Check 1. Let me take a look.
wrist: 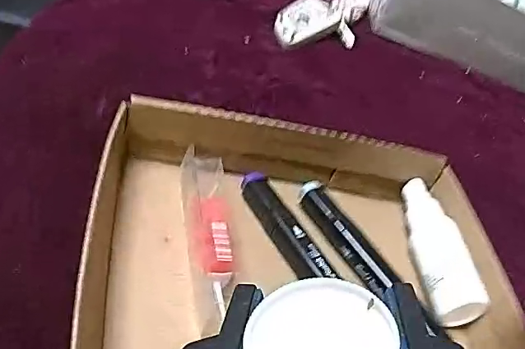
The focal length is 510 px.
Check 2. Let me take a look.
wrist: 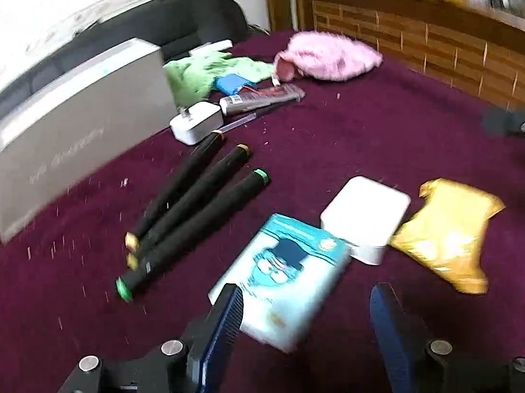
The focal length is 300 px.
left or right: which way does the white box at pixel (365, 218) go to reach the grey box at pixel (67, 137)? left
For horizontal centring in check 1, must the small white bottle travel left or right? left
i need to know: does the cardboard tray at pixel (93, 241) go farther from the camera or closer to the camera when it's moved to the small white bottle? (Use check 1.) farther
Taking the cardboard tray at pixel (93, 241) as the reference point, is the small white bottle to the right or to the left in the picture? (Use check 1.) right
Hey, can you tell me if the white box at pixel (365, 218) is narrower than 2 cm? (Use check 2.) No
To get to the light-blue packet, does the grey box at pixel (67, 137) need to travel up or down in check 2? down
